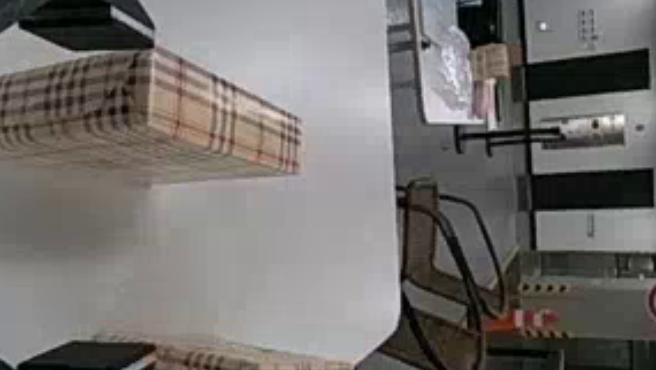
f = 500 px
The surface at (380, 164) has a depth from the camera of 25 in.
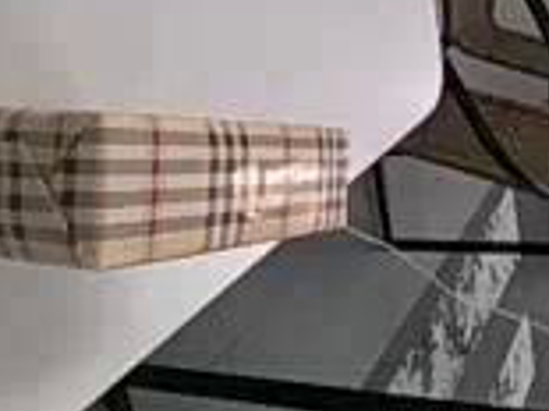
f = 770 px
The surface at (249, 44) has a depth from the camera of 15 in.
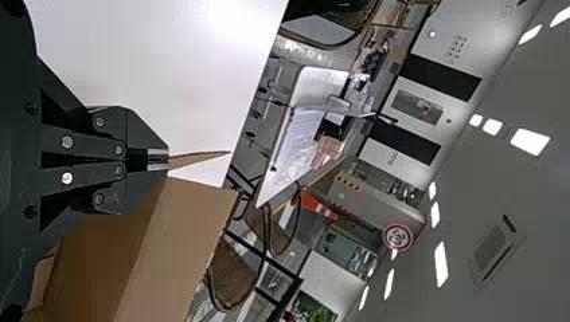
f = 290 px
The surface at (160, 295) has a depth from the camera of 11 in.
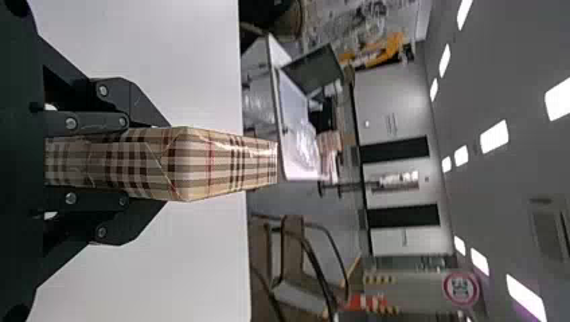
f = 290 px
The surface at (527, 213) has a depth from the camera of 147 in.
